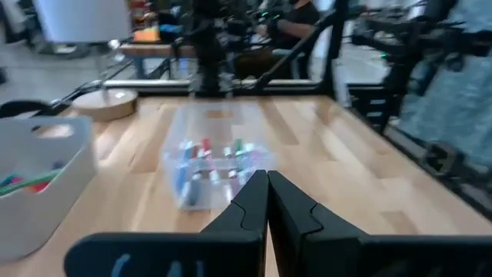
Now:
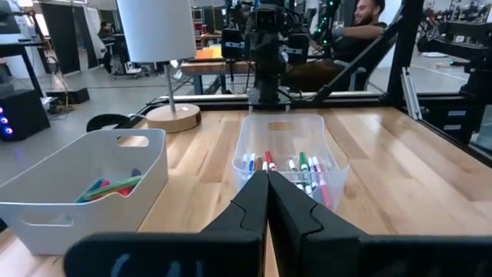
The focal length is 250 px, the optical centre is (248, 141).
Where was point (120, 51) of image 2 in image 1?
hidden
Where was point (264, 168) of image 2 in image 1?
[200, 155]
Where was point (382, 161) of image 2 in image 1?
[311, 147]
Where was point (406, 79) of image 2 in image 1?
[336, 70]
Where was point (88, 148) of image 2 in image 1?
out of view
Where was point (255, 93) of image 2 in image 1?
[197, 79]
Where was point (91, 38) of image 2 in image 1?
[6, 9]
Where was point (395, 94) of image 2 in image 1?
[327, 83]
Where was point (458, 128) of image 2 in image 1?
[379, 115]
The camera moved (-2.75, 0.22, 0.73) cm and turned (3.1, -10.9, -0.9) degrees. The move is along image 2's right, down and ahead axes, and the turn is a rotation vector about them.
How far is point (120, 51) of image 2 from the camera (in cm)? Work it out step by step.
In image 1: hidden, so can't triangulate
Estimated depth ≈ 436.4 cm
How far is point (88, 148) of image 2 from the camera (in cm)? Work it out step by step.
In image 1: out of view, so can't triangulate
Estimated depth ≈ 40.4 cm
